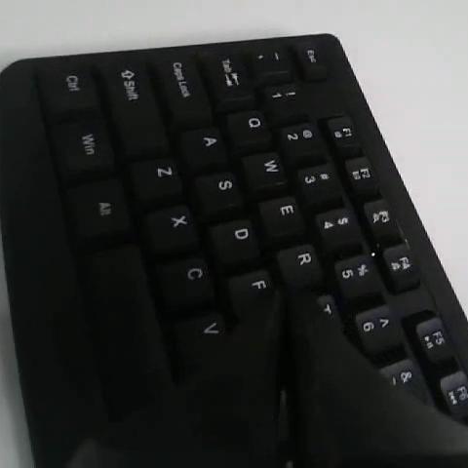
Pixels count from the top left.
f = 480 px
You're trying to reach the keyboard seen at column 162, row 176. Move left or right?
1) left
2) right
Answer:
1
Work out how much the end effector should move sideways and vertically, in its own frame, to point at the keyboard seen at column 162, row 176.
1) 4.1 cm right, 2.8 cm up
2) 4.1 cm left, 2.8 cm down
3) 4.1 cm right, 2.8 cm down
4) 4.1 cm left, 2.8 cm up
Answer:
4
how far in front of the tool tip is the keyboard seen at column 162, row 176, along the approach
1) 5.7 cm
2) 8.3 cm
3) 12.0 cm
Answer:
1
